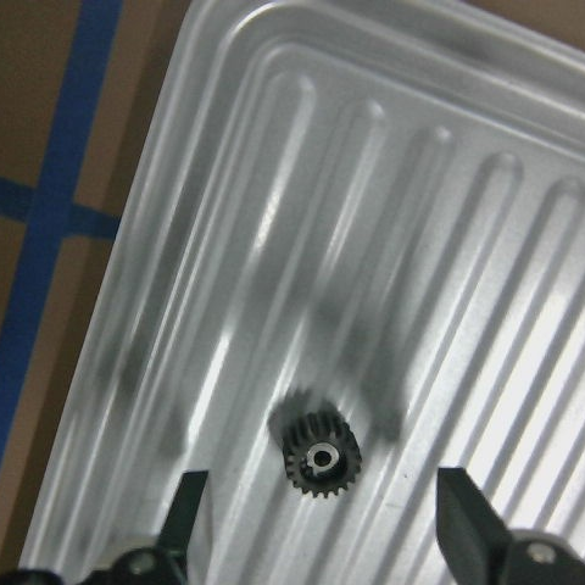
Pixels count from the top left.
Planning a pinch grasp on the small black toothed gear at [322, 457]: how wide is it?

2.1 centimetres.

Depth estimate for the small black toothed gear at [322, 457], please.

16.0 centimetres.

